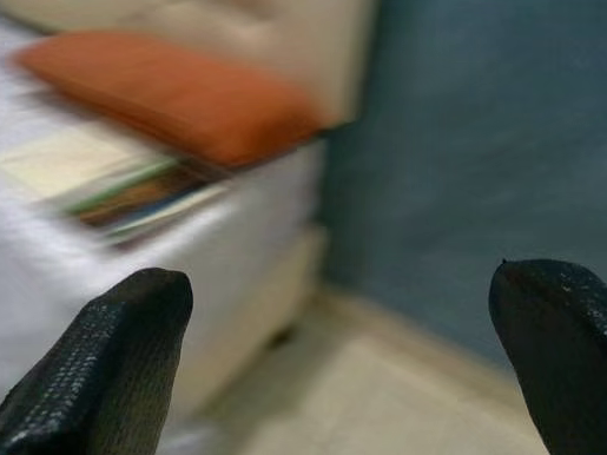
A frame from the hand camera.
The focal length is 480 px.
Point x=437, y=139 appears at a camera distance of eighty-one centimetres.
In camera coordinates, point x=124, y=192 has a depth of sixty-three centimetres.
The estimated depth of point x=568, y=444 from the camera is seven centimetres.
As the crow flies, point x=265, y=453 to point x=160, y=329 is eighty-six centimetres.
The range from the camera to point x=125, y=368 is seven centimetres.
Checking point x=5, y=66 against point x=160, y=329, the farther from the camera turns out to be point x=5, y=66.
From the lens, point x=265, y=453 is about eighty-five centimetres away.
